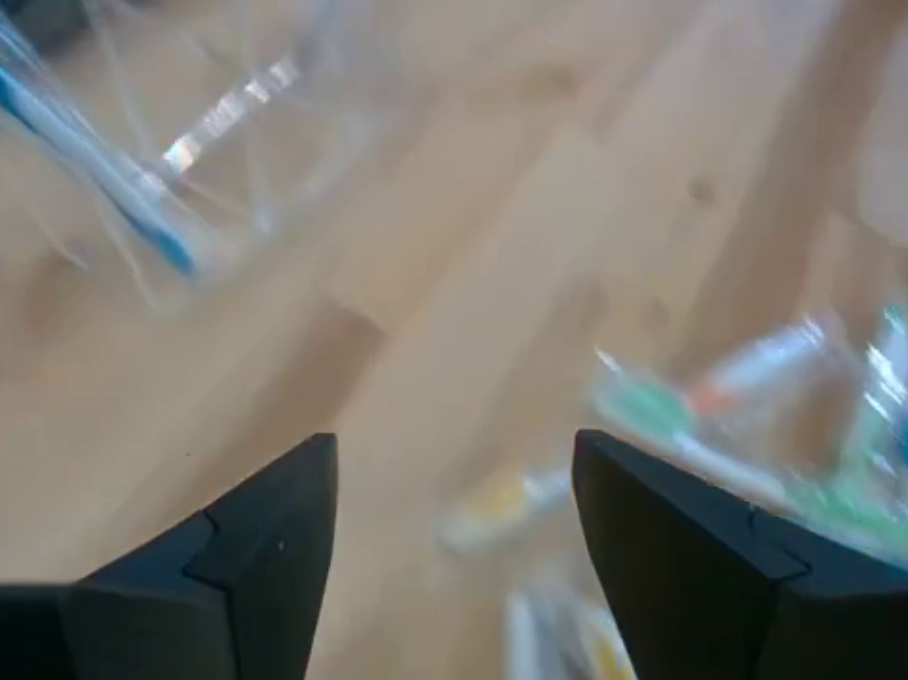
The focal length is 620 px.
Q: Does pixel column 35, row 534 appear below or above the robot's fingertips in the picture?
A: below
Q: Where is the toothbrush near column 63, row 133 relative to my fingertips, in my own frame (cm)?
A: 11.6 left, then 5.3 up, then 10.1 forward
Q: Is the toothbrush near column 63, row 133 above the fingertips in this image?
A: yes
